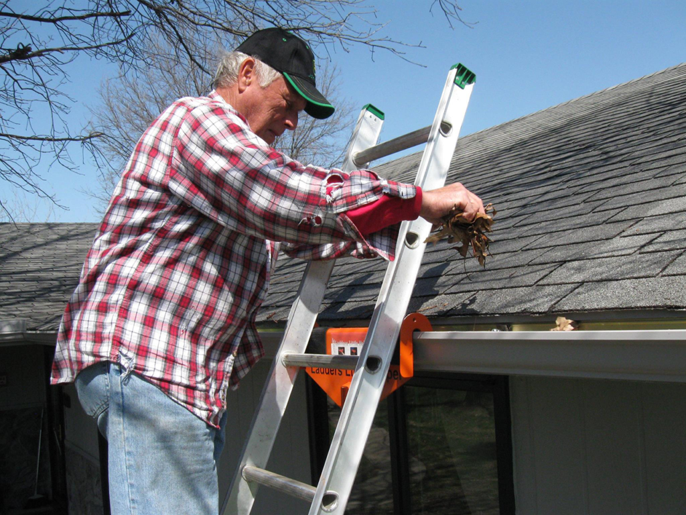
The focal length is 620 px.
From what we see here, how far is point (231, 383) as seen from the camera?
2094 millimetres

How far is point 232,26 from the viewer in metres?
6.29

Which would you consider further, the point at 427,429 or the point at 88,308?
the point at 427,429

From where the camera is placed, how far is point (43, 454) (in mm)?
9883

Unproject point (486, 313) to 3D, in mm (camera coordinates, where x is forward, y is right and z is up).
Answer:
(2154, 494, -193)

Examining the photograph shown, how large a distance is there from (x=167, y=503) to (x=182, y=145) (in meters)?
0.97

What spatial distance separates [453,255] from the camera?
3.14m

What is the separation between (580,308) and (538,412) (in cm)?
104

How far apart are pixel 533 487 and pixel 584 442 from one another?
1.19 ft

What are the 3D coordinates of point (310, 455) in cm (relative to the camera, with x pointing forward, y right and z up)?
(434, -23, -138)

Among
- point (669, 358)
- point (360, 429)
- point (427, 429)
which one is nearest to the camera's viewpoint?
point (669, 358)

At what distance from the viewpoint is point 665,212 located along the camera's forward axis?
244cm

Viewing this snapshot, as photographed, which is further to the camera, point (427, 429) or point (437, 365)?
point (427, 429)

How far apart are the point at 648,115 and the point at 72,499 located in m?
8.99

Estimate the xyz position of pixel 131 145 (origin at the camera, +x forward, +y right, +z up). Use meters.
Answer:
(17.66, -5.98, 3.17)

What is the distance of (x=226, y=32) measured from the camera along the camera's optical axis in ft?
19.9

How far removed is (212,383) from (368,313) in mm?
986

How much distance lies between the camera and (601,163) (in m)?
3.73

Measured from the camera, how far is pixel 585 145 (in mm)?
4500

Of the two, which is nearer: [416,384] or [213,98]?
[213,98]

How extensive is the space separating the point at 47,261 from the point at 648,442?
401 inches

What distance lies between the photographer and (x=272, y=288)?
4324mm

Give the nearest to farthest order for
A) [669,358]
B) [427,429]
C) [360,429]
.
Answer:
[669,358], [360,429], [427,429]
